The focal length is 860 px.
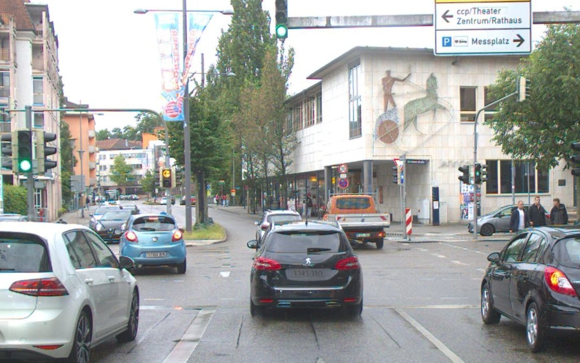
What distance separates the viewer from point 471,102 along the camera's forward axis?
185 feet

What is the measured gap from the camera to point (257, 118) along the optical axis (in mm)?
75966

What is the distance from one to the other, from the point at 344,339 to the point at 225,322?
7.50 ft

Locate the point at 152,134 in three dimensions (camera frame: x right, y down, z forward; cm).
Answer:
(-692, -225, 4388)

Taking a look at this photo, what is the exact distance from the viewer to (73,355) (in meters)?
8.06

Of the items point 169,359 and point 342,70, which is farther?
point 342,70

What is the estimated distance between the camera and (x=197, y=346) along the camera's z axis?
10457 mm

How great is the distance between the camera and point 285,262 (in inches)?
490

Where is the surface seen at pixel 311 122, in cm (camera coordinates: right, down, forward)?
(180, -471, 7152)

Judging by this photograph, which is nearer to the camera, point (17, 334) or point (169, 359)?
point (17, 334)

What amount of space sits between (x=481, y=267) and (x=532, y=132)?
1481 centimetres

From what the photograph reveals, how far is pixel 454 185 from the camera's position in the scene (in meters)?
51.2

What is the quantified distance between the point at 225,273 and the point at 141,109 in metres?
16.6

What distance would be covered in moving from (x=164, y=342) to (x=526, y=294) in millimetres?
4488

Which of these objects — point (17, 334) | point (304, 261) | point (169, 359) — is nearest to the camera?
point (17, 334)

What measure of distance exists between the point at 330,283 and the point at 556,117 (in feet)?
88.8

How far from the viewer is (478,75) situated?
51.6 metres

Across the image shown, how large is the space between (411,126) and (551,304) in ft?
137

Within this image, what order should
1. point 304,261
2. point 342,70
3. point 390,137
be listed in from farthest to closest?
point 342,70
point 390,137
point 304,261

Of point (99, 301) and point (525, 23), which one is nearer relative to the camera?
point (99, 301)

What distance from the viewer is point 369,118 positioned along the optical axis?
50245 mm

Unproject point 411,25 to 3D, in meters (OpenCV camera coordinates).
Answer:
(2.64, -3.21, 18.54)

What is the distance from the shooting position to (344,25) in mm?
18694
